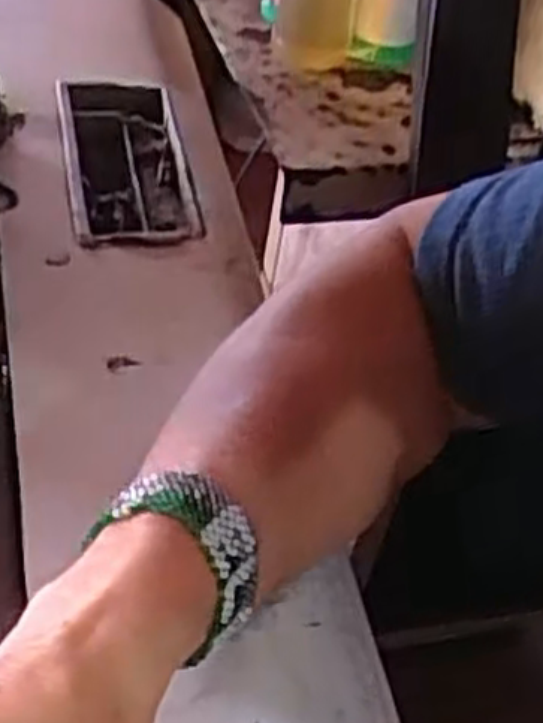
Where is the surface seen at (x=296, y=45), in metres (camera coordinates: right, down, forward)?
(0.014, -0.205, 0.730)

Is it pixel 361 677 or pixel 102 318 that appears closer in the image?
pixel 361 677

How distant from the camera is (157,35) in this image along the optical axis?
66.6 centimetres

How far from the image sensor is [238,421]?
1.093 feet

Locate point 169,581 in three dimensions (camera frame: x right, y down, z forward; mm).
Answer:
(-28, 60, 278)

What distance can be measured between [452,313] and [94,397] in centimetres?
14.6

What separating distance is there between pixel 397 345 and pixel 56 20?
1.234 ft

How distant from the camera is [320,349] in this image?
1.179 ft

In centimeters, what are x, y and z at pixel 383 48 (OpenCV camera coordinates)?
(7.2, -20.5, 74.3)

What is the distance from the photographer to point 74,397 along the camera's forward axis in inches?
16.53

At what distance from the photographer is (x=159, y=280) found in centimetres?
48.6

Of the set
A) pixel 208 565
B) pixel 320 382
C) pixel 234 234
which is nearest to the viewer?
pixel 208 565

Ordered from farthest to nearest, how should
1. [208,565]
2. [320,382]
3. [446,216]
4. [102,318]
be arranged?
1. [102,318]
2. [446,216]
3. [320,382]
4. [208,565]

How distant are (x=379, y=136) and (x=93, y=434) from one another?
1.147 ft

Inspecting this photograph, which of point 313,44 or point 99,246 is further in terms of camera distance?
point 313,44

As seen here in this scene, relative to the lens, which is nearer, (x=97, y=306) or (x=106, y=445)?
(x=106, y=445)

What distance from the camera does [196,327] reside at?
46.6cm

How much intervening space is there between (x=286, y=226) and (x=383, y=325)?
298 millimetres

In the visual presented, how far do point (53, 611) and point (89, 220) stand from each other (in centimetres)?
27.5

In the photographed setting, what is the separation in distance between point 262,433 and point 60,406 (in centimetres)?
11.7

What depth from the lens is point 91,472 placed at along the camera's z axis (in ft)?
1.296

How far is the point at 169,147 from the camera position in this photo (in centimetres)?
57.3

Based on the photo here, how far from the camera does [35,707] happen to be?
0.239 meters
